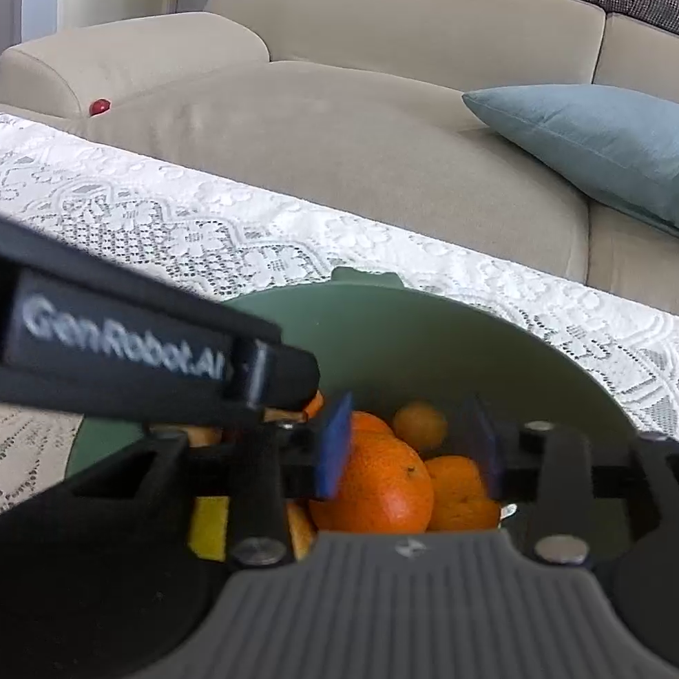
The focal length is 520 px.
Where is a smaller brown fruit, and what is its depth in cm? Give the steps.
Location: (420, 425)
Edge pixels: (398, 409), (443, 442)
Span in pixels = √((443 - 398)² + (442 - 409)²) = 56 px
True span ≈ 2.6 cm
Depth = focal length × true span / span in pixels = 520 × 2.6 / 56 = 24.1 cm
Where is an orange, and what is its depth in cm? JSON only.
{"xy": [375, 487], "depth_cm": 15.8}
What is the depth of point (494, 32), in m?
1.029
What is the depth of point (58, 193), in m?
0.410
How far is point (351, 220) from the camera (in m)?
0.456
